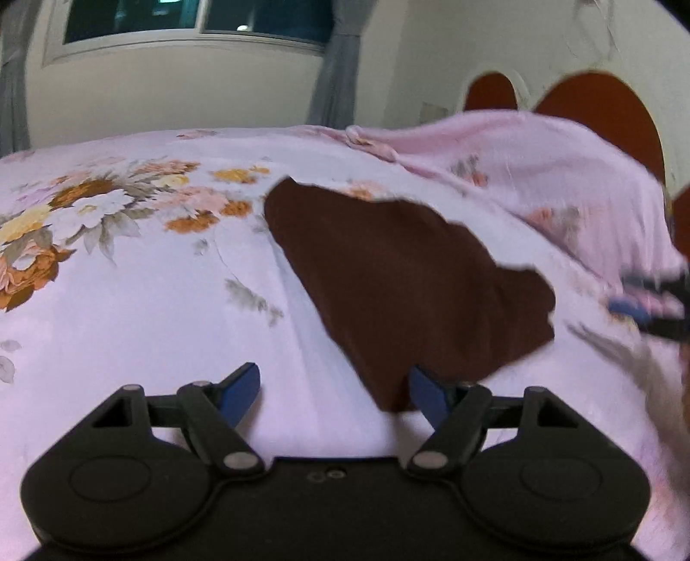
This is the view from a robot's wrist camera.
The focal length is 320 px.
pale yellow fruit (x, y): pale yellow fruit not visible
foreground pick, pixel [380, 114] vs pixel [204, 174]: pixel [204, 174]
distance between the floral pink bedsheet at [129, 311] and pixel [443, 181]: 65 cm
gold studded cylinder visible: no
